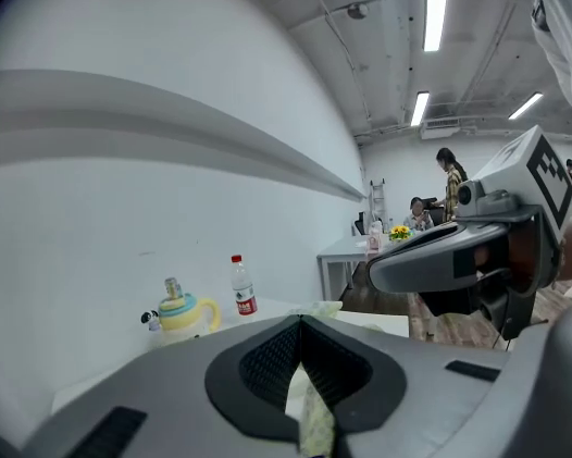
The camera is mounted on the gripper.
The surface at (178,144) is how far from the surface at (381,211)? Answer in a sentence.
That's roughly 458 cm.
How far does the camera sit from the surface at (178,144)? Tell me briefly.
Roughly 50 cm from the viewpoint.
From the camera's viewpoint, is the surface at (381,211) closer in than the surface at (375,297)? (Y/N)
N
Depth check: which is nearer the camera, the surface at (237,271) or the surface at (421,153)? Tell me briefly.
The surface at (237,271), by the look of it.
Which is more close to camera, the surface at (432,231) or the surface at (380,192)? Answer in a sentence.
The surface at (432,231) is in front.
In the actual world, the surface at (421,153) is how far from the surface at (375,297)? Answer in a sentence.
It comes to 401 cm.
